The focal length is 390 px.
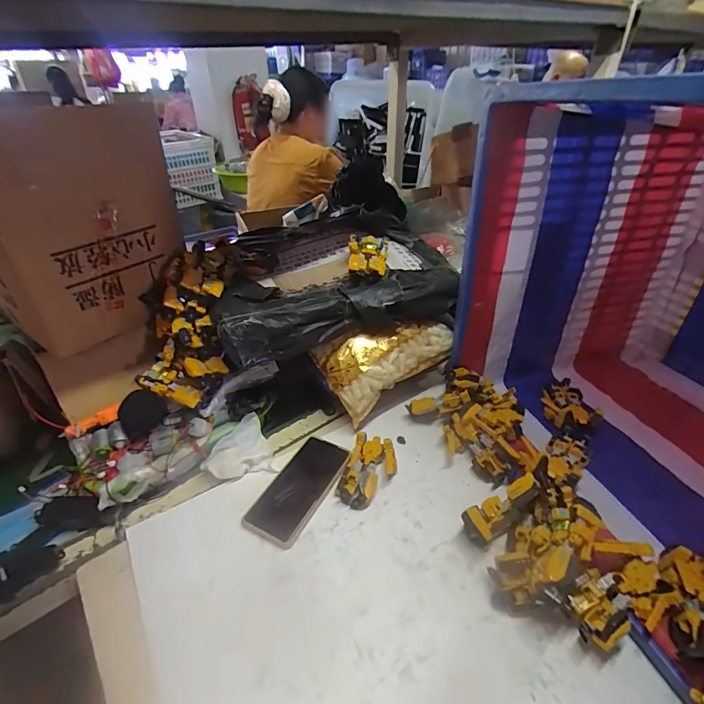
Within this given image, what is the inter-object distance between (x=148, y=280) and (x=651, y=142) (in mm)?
722

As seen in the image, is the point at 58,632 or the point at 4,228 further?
the point at 58,632

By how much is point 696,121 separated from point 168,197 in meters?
0.71

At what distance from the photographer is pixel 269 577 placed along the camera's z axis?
1.485 ft

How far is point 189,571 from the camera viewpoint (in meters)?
0.46

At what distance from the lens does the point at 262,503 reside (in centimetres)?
52.8

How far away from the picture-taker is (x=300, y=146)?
120.4cm

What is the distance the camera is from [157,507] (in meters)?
0.53

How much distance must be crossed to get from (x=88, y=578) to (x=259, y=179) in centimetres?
114.3

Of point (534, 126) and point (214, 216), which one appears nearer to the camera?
point (534, 126)

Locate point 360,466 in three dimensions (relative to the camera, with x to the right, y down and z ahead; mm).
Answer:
(13, 163, 563)

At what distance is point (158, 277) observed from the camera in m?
0.57

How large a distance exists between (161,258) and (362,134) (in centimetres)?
160.9

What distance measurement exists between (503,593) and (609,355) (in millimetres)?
539

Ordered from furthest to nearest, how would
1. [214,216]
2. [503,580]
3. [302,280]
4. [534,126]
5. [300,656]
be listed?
[214,216]
[302,280]
[534,126]
[503,580]
[300,656]

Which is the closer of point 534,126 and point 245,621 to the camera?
point 245,621

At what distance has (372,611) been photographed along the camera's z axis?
0.43 metres

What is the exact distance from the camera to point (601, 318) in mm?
706

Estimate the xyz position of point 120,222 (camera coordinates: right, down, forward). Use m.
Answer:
(-0.290, -0.162, 0.493)

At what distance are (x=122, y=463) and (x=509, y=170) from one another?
620mm

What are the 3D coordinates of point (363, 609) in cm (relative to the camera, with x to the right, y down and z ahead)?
(1.3, 27.9, 42.7)

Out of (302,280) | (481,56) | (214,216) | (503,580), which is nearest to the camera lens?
(503,580)

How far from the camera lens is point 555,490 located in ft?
1.60
